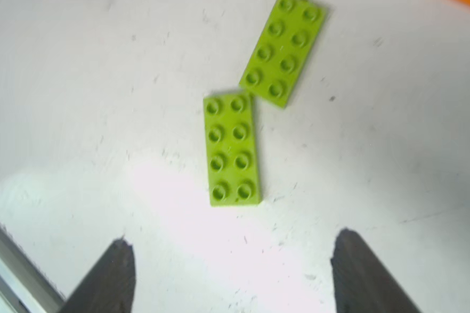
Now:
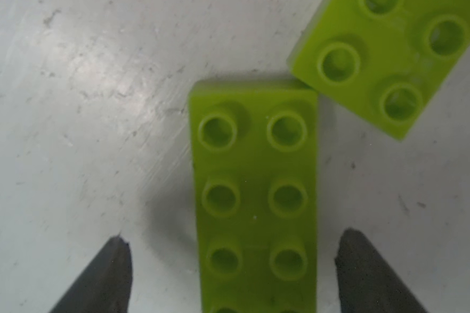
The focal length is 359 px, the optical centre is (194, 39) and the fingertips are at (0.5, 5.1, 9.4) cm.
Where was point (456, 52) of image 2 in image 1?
[291, 69]
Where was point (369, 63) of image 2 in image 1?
[263, 77]
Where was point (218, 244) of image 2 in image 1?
[213, 157]
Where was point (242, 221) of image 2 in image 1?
[222, 145]
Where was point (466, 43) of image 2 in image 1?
[295, 66]
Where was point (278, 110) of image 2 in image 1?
[232, 98]
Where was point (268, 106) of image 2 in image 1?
[229, 98]
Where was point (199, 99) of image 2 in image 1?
[205, 99]
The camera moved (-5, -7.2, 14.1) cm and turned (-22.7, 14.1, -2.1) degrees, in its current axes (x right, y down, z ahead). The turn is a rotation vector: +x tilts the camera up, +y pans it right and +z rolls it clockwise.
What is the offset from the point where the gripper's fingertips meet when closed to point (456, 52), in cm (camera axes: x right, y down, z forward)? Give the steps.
Match in image 1: (291, 69)
Lens distortion: small
Corrected for the turn = (291, 69) rotated by (22.7, -14.1, 2.1) degrees = (203, -74)
Shift in x = 203 - 456 = -253 px
Pixels from centre = 203 - 194 = 9 px
Depth = (focal length * move right - pixels from centre * move ahead) / shift = (359 * (-5) - 9 * 14.1) / (-253) = (-1795 - 126.9) / (-253) = -1921.9 / (-253) = 7.6 cm
Right of the camera = (x - centre x) * depth / focal length = (456 - 194) * 7.6 / 359 = 5.5 cm
Down from the camera = (y - centre y) * depth / focal length = (52 - 39) * 7.6 / 359 = 0.3 cm
Offset = (right, down, depth) - fingertips = (5.5, 0.3, 7.6) - (0.5, 5.1, 9.4) = (5.0, -4.8, -1.8) cm
Between the fingers? no
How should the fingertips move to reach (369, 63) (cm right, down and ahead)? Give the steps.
Match in image 1: (263, 77)
Lens distortion: small
Corrected for the turn = (263, 77) rotated by (22.7, -14.1, 2.1) degrees = (175, -68)
Shift in x = 175 - 369 = -194 px
Pixels from centre = 175 - 194 = -19 px
Depth = (focal length * move right - pixels from centre * move ahead) / shift = (359 * (-5) - (-19) * 14.1) / (-194) = (-1795 - (-267.9)) / (-194) = -1527.1 / (-194) = 7.9 cm
Right of the camera = (x - centre x) * depth / focal length = (369 - 194) * 7.9 / 359 = 3.9 cm
Down from the camera = (y - centre y) * depth / focal length = (63 - 39) * 7.9 / 359 = 0.5 cm
Offset = (right, down, depth) - fingertips = (3.9, 0.5, 7.9) - (0.5, 5.1, 9.4) = (3.4, -4.6, -1.5) cm
Between the fingers? no
